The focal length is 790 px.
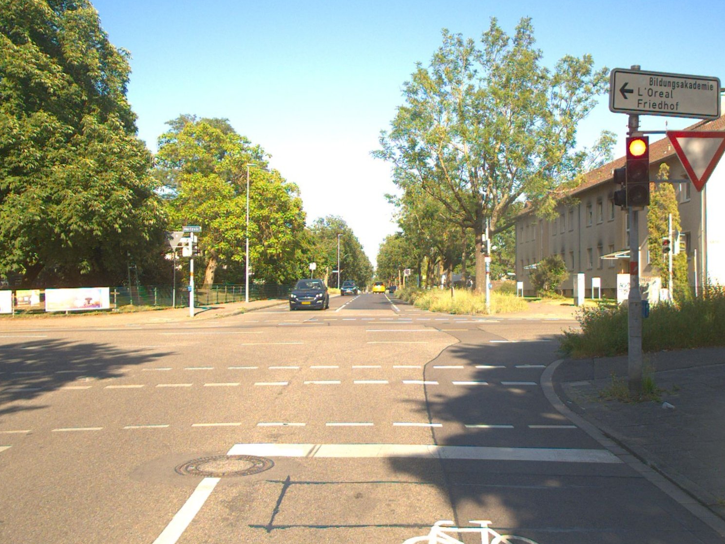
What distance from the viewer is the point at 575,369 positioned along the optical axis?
1248 cm

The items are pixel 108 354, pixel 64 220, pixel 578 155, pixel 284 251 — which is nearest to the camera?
pixel 108 354

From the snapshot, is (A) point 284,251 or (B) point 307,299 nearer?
(B) point 307,299

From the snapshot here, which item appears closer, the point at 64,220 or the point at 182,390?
the point at 182,390

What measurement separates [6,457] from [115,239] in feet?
83.0

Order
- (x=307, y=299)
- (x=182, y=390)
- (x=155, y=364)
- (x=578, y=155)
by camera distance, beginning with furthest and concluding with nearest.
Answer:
1. (x=578, y=155)
2. (x=307, y=299)
3. (x=155, y=364)
4. (x=182, y=390)

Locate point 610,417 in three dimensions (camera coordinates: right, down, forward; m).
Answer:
(2.71, 1.52, 8.48)

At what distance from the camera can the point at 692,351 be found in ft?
42.3

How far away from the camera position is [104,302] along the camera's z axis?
3228cm

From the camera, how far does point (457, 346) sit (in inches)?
662

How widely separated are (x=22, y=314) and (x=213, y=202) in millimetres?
20258

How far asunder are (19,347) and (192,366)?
7142 mm

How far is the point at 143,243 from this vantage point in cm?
3327

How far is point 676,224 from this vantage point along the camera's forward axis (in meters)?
33.0

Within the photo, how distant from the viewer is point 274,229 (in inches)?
2090

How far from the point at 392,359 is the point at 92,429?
6.88 m

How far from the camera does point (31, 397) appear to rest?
1067 cm

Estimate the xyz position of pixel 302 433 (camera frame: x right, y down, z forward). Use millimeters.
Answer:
(-576, 1489, 7650)

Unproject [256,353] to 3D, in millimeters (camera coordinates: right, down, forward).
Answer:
(-2147, 1563, 16023)

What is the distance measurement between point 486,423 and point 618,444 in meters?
1.41

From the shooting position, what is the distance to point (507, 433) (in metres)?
7.71

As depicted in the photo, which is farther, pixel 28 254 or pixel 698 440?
pixel 28 254

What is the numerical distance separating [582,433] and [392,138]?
31.7 m
